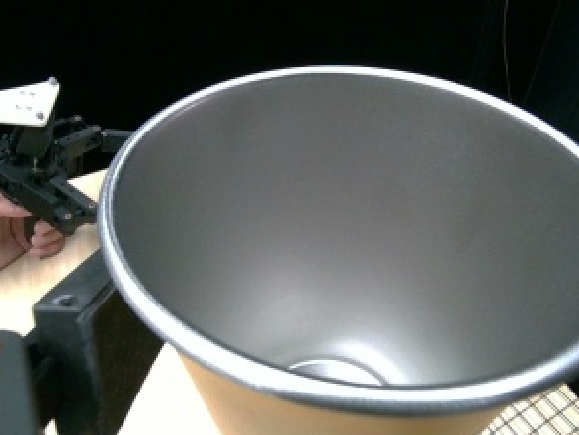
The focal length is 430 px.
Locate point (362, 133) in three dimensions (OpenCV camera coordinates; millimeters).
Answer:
(19, -22, 113)

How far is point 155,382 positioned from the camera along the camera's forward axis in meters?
0.340

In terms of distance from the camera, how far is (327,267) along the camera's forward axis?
138 millimetres

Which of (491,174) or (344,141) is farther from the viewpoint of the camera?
(344,141)

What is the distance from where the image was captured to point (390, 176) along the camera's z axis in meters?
0.117

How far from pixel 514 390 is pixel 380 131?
77 millimetres

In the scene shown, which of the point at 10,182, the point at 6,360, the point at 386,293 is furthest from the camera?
the point at 10,182

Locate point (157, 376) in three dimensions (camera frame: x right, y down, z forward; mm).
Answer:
(-104, 125, 343)

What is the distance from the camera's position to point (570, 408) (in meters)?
0.301

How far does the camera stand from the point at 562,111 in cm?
149.1

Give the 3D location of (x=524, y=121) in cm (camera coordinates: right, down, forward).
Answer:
(4.9, -2.0, 8.7)

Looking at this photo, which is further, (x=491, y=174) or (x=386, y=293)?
(x=386, y=293)

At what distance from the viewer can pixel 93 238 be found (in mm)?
463

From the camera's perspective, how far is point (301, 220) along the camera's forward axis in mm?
127

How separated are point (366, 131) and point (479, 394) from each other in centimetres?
7.9

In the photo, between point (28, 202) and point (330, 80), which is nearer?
point (330, 80)

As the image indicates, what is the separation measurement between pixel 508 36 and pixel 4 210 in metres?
1.596

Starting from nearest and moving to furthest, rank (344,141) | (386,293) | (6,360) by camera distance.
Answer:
(6,360), (344,141), (386,293)

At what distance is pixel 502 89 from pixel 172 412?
169.4cm

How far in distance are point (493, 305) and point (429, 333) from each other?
3.1cm

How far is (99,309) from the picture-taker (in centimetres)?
6.7

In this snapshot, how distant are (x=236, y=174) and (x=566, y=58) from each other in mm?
1700

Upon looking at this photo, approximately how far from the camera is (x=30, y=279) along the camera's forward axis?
0.426 m
